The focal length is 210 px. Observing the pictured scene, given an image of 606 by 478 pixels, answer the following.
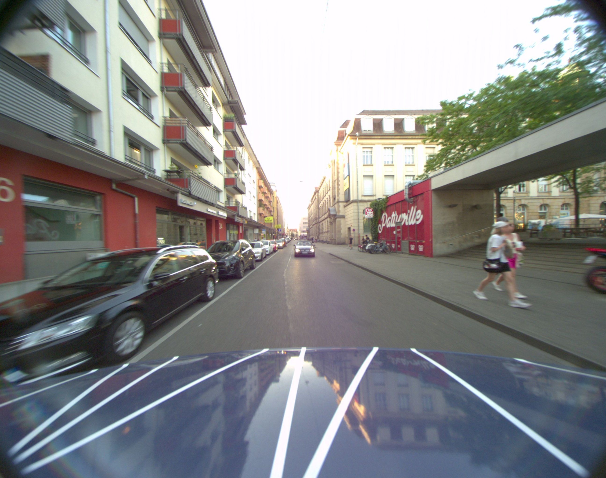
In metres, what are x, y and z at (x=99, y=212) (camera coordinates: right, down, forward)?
(-7.51, -1.05, 7.79)

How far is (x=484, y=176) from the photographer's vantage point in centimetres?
972

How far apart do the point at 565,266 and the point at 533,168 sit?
4756 millimetres

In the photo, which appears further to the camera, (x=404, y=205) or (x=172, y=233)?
(x=172, y=233)

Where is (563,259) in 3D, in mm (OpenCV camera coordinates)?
(10114, 708, 8314)

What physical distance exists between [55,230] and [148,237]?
290 cm

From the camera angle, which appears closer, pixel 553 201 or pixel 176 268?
pixel 176 268

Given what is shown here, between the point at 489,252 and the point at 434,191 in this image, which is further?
the point at 434,191

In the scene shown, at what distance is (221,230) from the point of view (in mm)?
20213

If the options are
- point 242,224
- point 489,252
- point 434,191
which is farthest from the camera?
point 242,224

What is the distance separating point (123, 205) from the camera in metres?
8.72

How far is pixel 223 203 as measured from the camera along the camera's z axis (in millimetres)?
21017

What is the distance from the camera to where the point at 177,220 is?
38911 millimetres

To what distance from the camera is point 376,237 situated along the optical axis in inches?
867

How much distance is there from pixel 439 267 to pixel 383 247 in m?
8.31

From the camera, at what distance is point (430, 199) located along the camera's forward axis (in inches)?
519

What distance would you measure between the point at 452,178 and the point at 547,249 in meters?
5.23

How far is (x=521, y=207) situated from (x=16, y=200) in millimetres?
52244

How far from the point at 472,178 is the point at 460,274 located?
505 centimetres

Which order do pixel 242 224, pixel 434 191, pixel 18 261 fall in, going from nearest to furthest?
pixel 18 261 < pixel 434 191 < pixel 242 224

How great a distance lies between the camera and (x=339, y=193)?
39008mm

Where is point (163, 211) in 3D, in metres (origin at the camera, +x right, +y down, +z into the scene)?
(-7.61, -1.62, 11.50)

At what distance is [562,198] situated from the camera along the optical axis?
113ft
